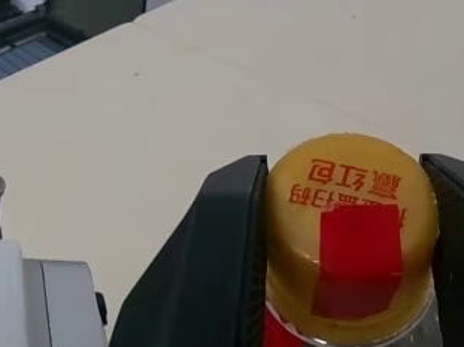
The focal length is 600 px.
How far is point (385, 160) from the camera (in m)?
0.09
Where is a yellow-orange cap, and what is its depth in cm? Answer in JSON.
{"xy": [348, 258], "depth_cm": 8.0}
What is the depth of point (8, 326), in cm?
10.4
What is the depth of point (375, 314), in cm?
8.7
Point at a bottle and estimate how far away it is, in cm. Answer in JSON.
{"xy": [325, 215], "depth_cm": 8.4}
